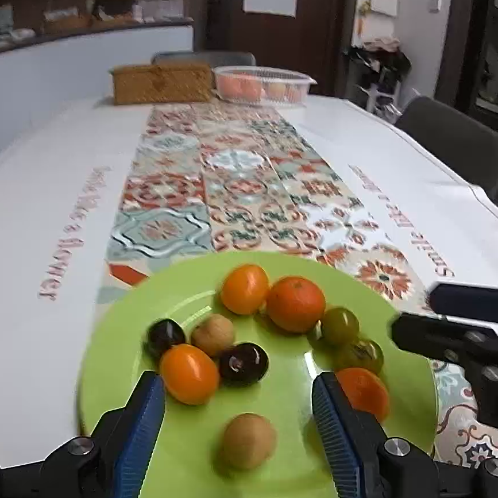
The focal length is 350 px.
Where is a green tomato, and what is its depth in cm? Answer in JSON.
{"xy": [339, 323], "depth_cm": 22.1}
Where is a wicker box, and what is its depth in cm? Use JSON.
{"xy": [170, 82], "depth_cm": 75.0}
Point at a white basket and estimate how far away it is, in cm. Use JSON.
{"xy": [243, 84], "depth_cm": 76.0}
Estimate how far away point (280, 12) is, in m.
1.690
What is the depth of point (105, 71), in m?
1.431
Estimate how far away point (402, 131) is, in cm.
72.3
